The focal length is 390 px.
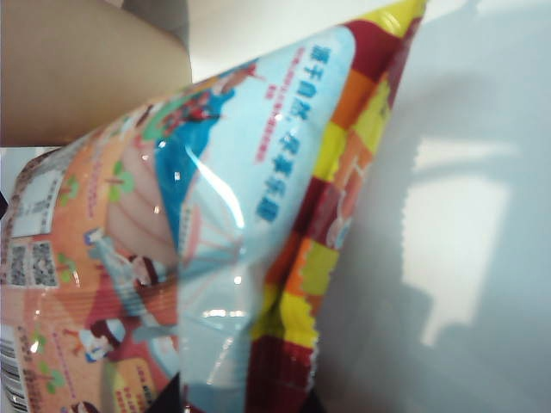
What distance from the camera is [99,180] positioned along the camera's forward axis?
102mm

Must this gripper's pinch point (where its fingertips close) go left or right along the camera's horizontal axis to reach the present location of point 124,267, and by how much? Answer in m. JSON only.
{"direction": "left", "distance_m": 0.030}

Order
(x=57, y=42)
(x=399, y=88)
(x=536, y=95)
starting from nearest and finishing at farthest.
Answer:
(x=536, y=95) < (x=399, y=88) < (x=57, y=42)

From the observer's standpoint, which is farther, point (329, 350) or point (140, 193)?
point (329, 350)

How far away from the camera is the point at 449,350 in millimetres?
99

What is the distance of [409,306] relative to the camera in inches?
4.18

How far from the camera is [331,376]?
4.89 inches

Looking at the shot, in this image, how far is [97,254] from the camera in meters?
0.102

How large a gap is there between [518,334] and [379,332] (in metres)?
0.036

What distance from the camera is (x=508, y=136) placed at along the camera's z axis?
0.089m

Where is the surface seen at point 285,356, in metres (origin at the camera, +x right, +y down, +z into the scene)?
(0.001, 0.029, 0.075)

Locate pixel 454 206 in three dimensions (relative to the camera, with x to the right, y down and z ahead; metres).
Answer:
(0.043, 0.000, 0.098)

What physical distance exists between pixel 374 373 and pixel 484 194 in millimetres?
59

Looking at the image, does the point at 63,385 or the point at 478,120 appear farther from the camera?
the point at 63,385

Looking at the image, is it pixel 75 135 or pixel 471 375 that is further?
pixel 75 135

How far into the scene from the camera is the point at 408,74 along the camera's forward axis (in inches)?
4.14

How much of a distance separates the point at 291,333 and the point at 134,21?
0.137m

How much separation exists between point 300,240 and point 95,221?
0.188ft

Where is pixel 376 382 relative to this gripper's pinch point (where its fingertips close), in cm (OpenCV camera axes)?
(3.7, 1.4, 1.8)

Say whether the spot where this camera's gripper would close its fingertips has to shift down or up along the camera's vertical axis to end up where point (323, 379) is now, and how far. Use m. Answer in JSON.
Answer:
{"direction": "down", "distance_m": 0.019}

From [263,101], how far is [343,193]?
0.025 metres

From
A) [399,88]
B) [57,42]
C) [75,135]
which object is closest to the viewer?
[399,88]

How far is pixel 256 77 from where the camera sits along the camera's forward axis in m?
0.084

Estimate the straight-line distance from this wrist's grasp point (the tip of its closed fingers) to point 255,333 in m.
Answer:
0.027

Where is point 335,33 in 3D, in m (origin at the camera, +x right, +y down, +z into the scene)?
(0.011, -0.034, 0.078)

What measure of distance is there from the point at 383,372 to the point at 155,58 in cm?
13.9

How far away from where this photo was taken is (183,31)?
17.6 cm
